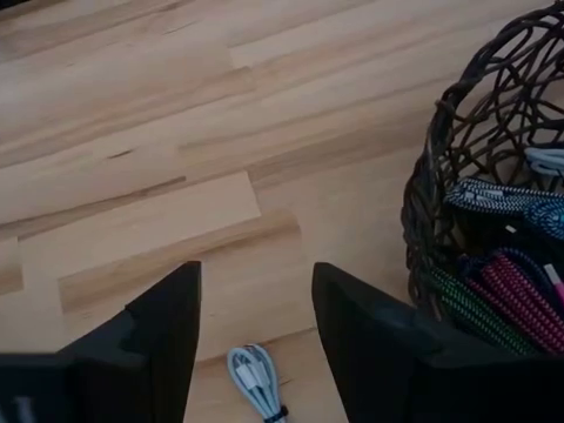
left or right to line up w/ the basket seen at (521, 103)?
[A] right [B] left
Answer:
[A]
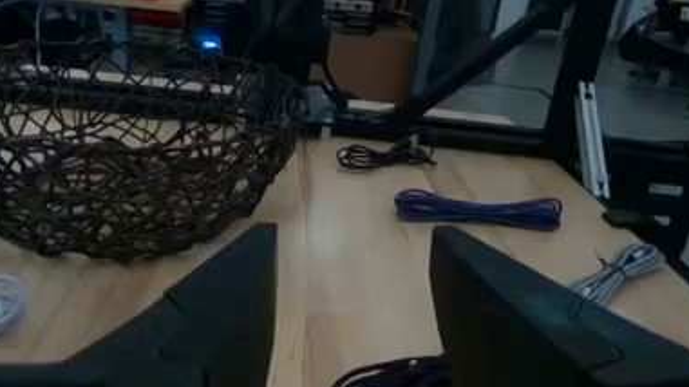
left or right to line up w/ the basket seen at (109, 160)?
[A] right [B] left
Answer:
[B]
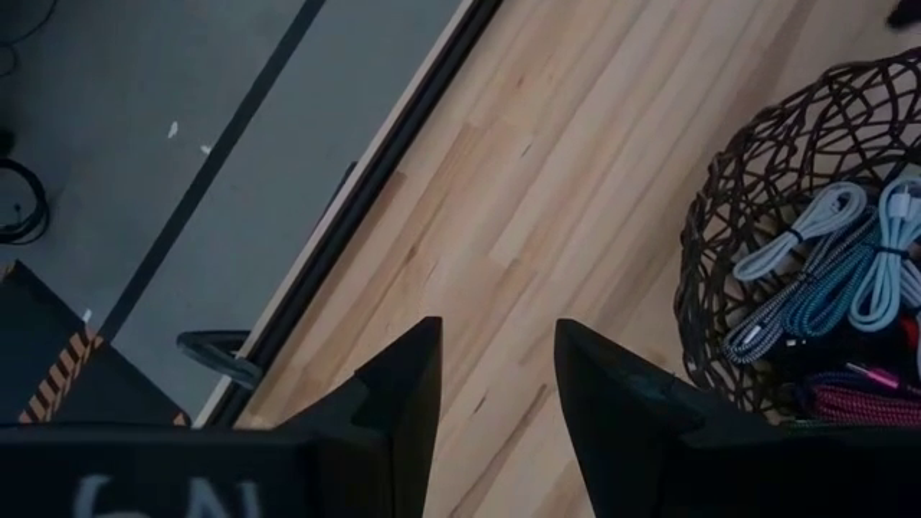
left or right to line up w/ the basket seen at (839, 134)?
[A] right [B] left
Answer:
[A]
